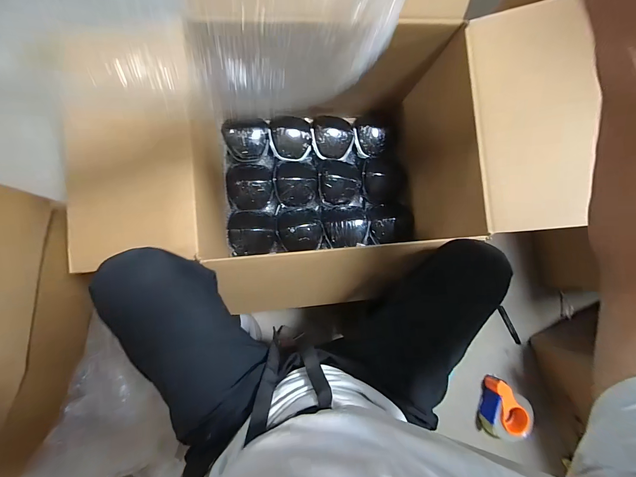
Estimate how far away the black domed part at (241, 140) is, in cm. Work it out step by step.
Endpoints: (223, 138), (268, 138)
Physical span: about 12.4 cm
Span in the image = 268 - 223 = 45 px
Focal length: about 300 px
Distance = focal length * physical span / span in the image = 300 * 12.4 / 45 = 82.7 cm
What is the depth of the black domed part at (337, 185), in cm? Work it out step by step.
Endpoints: (339, 161), (339, 205)
Physical span: about 12.6 cm
Span in the image = 205 - 161 = 44 px
Distance = focal length * physical span / span in the image = 300 * 12.6 / 44 = 85.9 cm
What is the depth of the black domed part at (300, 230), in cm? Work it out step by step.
Endpoints: (277, 230), (323, 230)
Physical span: about 12.5 cm
Span in the image = 323 - 277 = 46 px
Distance = focal length * physical span / span in the image = 300 * 12.5 / 46 = 81.5 cm
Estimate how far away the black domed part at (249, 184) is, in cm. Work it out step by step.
Endpoints: (226, 187), (273, 187)
Physical span: about 13.0 cm
Span in the image = 273 - 226 = 47 px
Distance = focal length * physical span / span in the image = 300 * 13.0 / 47 = 83.0 cm
